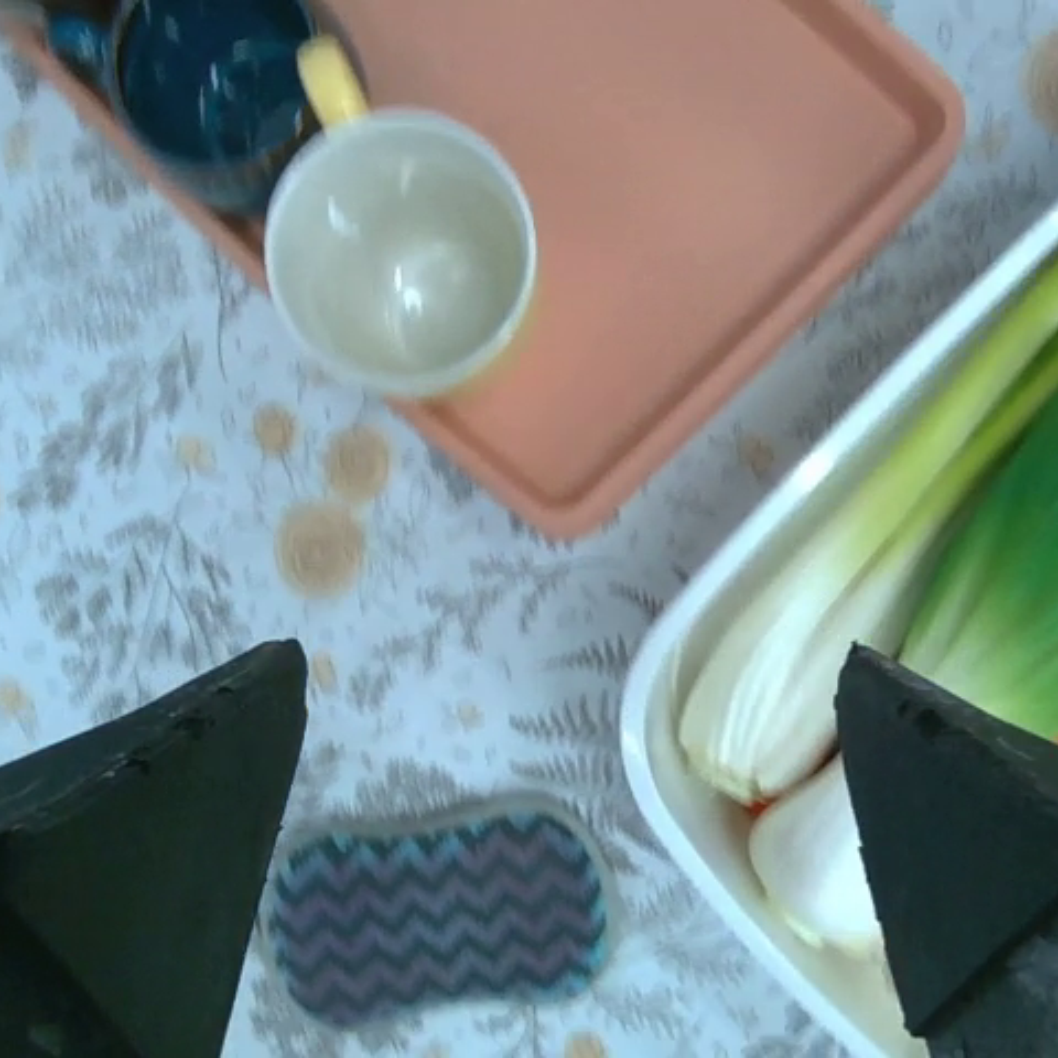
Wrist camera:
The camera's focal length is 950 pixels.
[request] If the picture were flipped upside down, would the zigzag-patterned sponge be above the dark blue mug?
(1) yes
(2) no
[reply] (1) yes
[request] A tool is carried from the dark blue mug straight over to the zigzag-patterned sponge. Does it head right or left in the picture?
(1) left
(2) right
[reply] (2) right
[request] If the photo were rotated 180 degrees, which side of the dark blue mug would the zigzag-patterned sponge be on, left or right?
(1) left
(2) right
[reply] (1) left
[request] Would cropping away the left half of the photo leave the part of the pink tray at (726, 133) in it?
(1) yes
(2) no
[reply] (1) yes
